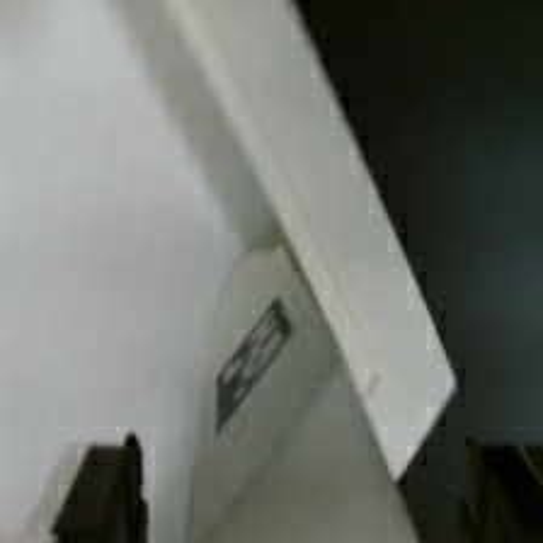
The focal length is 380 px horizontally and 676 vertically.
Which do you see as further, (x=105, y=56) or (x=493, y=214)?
(x=493, y=214)

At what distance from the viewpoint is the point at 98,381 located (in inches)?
5.64

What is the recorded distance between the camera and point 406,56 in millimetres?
150

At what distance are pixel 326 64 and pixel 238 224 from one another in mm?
48

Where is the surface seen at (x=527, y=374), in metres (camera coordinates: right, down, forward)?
(0.110, 0.026, 0.167)

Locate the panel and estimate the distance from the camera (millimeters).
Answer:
[316, 219], 121 millimeters

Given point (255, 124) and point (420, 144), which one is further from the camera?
point (420, 144)

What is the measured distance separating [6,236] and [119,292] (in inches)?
1.58

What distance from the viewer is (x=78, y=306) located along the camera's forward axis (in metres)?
0.14

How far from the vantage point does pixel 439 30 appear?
0.493ft

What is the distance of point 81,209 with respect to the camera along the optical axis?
13.8cm

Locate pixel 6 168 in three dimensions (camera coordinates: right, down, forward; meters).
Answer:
(-0.094, -0.019, 0.134)

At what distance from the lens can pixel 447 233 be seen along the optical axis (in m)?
0.16

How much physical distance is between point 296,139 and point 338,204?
0.02 m

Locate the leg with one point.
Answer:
(250, 364)

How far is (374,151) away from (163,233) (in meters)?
0.08

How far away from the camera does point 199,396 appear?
148 millimetres

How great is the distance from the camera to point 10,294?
137 millimetres

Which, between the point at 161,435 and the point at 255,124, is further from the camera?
the point at 161,435
